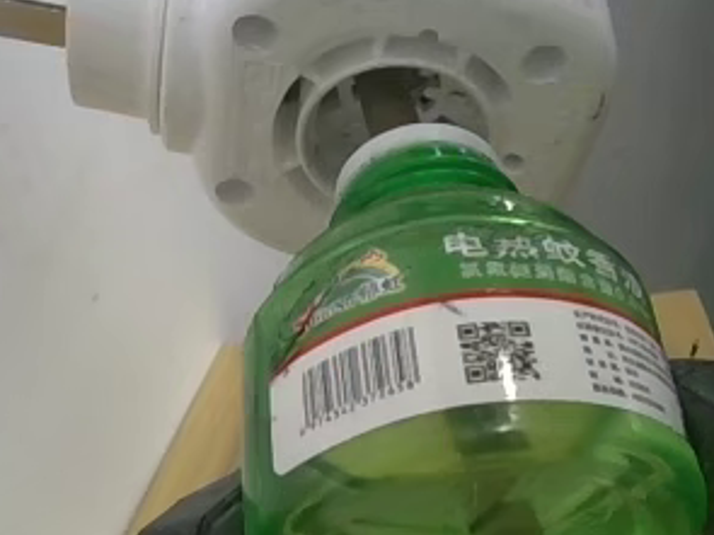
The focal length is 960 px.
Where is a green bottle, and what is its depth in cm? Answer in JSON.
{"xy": [499, 436], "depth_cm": 7.4}
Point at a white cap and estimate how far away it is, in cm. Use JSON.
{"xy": [412, 134], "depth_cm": 10.2}
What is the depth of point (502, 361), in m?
0.076
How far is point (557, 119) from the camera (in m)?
0.122
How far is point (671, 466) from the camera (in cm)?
7.9
